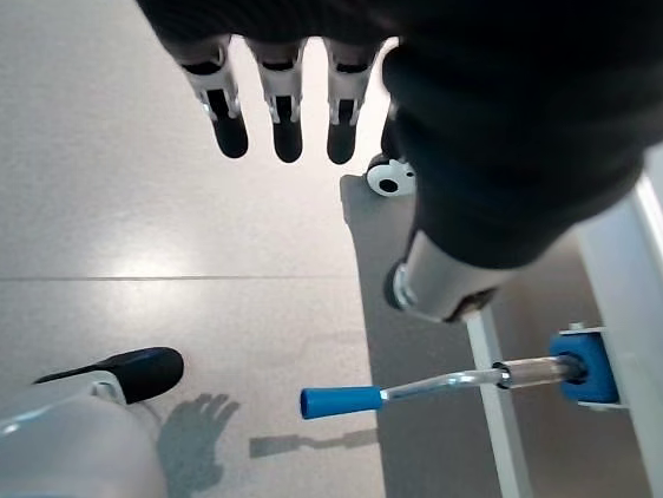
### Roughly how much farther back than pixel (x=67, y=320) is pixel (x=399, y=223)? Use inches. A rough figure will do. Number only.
10

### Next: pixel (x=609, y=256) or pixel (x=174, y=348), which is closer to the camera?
pixel (x=609, y=256)

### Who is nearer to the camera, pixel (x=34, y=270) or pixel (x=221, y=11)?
pixel (x=221, y=11)

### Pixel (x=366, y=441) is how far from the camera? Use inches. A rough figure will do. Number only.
23

